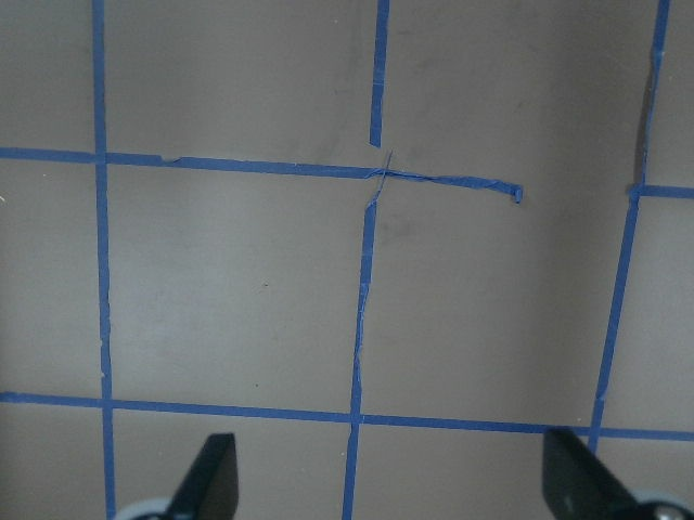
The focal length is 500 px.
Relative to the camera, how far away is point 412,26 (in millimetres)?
429

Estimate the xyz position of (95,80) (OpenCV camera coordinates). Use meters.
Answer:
(-0.221, -0.159, 0.440)

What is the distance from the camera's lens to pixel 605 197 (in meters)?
0.455

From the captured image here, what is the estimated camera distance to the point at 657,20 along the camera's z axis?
0.426 m

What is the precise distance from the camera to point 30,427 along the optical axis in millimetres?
503

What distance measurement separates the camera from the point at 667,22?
427 mm

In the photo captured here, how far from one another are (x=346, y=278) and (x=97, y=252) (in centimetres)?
23.4

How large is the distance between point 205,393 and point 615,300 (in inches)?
15.89

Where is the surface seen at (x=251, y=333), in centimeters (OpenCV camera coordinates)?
(-9.3, 6.8, 48.3)

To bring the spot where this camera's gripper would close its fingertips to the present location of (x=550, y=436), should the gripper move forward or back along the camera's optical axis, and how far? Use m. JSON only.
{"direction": "back", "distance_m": 0.019}

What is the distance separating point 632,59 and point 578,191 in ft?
0.392

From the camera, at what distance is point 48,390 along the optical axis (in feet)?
1.625

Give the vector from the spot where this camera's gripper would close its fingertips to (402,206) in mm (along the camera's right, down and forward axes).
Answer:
(37, -108, 298)

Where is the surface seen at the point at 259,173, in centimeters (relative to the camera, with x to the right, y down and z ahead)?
(-8.0, -7.9, 45.4)

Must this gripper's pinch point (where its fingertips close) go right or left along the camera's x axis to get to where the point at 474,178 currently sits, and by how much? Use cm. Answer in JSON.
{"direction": "right", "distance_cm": 10.1}

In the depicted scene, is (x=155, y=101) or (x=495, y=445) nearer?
(x=155, y=101)

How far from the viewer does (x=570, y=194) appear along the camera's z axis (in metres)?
0.455

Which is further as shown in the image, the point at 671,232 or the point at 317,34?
the point at 671,232

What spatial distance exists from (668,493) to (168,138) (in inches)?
23.73

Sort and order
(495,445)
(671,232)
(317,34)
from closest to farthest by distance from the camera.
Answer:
(317,34) → (671,232) → (495,445)

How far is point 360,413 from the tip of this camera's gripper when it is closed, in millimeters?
349

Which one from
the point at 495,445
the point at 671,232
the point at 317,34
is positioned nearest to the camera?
the point at 317,34

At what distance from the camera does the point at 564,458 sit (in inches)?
5.15

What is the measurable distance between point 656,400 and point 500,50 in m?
0.367

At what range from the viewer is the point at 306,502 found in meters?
0.516

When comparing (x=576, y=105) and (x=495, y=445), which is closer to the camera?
(x=576, y=105)

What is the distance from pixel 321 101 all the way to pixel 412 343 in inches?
9.43
